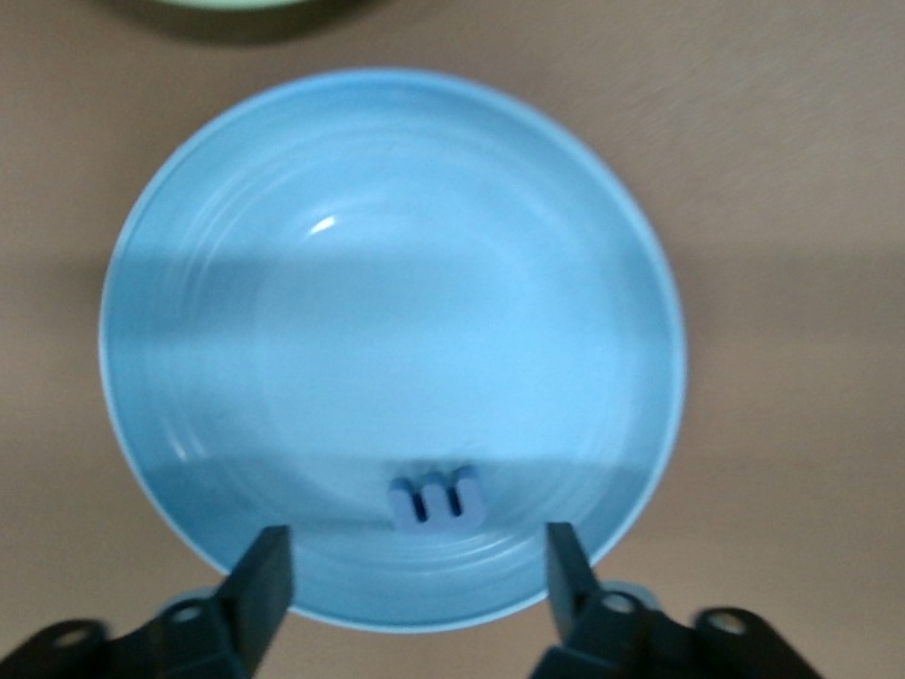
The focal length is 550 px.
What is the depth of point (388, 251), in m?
0.198
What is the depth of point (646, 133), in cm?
18.2
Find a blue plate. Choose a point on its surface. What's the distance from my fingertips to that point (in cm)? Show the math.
Where the fingertips would meet: pixel (419, 541), depth ≈ 16.4 cm
Blue plate: pixel (382, 279), depth ≈ 19.6 cm
Ahead = object depth - fingertip depth = 19.6 - 16.4 = 3.2 cm
Right of the fingertips ≈ -1.6 cm
Down from the fingertips ≈ -8.2 cm
Total distance = sqrt(ahead^2 + right^2 + down^2) = sqrt(3.2^2 + (-1.6)^2 + (-8.2)^2) = 8.9 cm
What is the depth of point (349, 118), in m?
0.178
